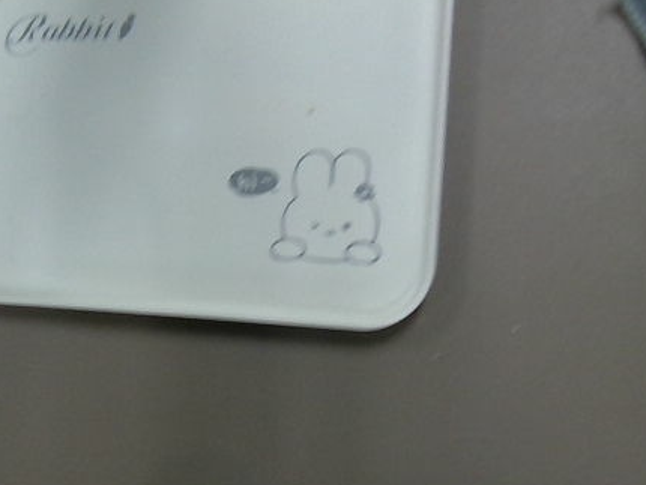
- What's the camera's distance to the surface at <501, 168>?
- 38.8 cm
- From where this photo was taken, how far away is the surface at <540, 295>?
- 37.0 cm
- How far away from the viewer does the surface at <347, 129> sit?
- 40.5 cm
